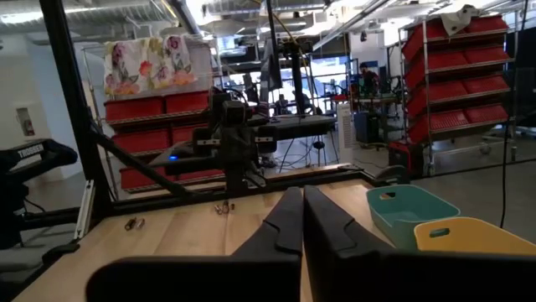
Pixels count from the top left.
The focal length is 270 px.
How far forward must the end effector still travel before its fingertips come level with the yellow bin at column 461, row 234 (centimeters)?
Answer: about 22.8 centimeters
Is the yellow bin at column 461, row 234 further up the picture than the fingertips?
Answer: no
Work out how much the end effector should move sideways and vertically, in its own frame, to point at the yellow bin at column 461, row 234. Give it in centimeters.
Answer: right by 26.3 centimeters, down by 19.2 centimeters
